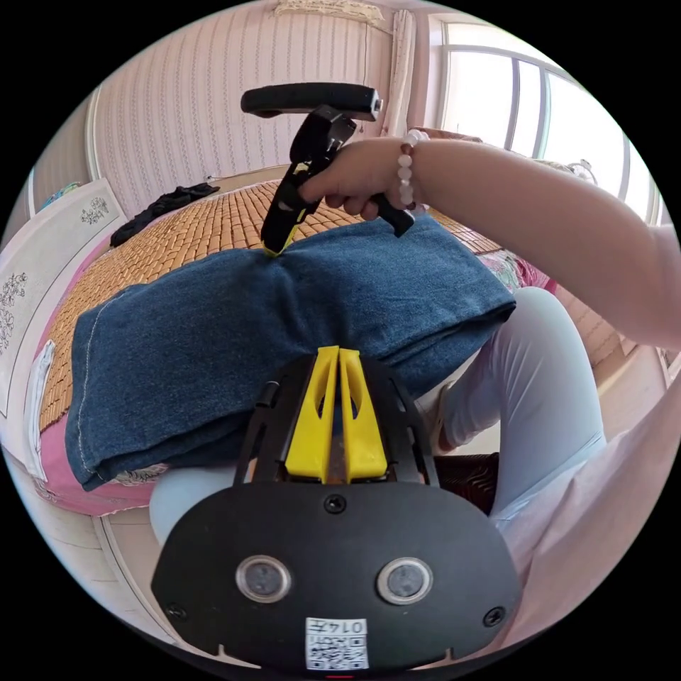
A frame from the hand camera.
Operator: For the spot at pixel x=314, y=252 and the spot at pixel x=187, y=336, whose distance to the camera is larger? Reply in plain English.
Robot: The spot at pixel x=314, y=252 is further away.
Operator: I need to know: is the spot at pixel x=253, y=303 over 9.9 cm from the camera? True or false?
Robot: True
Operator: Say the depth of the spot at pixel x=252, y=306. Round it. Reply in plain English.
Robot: 19 cm from the camera.
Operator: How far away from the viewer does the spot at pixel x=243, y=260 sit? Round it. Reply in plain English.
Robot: Depth: 23 cm.
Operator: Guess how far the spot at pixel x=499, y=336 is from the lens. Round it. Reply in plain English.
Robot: Roughly 35 cm from the viewpoint.
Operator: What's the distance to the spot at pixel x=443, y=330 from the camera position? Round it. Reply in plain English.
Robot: Looks like 21 cm.
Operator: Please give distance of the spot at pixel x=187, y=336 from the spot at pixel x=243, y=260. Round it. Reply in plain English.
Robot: Close to 13 cm.
